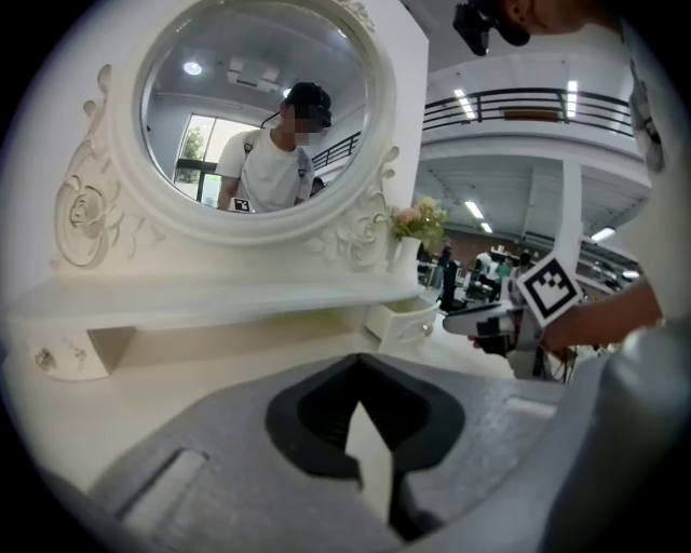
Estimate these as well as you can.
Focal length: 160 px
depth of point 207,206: 18 centimetres.
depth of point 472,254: 488 centimetres.
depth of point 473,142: 156 centimetres.
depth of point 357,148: 30 centimetres.
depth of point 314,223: 28 centimetres.
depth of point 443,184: 318 centimetres.
